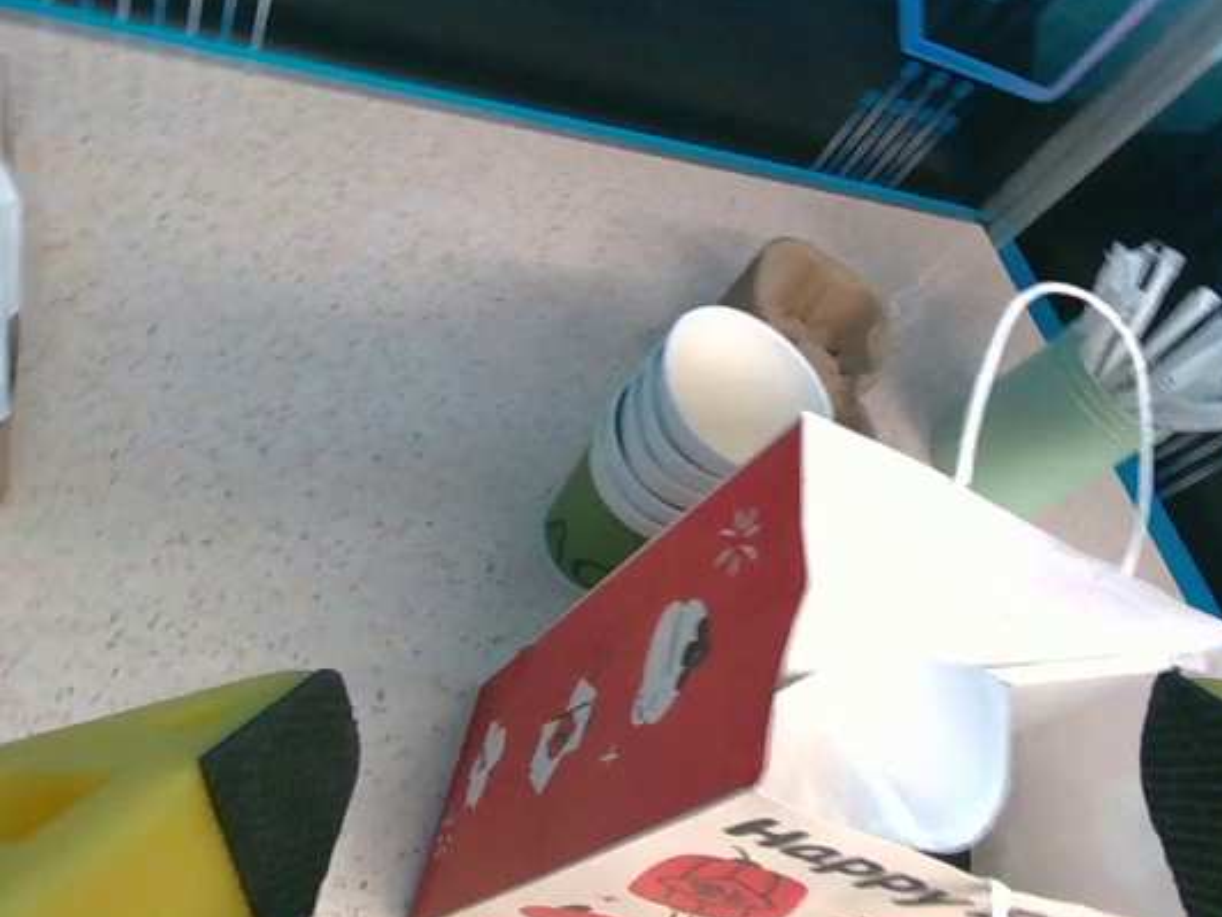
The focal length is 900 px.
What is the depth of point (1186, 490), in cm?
88.6
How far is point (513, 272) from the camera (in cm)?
59.5
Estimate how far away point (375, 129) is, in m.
0.599
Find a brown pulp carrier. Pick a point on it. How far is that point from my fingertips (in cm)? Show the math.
Where the fingertips would meet: at (747, 720), depth ≈ 9.3 cm
Brown pulp carrier: at (818, 313), depth ≈ 62.8 cm
Ahead = object depth − fingertip depth = 62.8 − 9.3 = 53.5 cm
Right of the fingertips ≈ 5.8 cm
Down from the fingertips ≈ -8.9 cm
Total distance = √(ahead² + right² + down²) = √(53.5² + 5.8² + (-8.9)²) = 54.5 cm
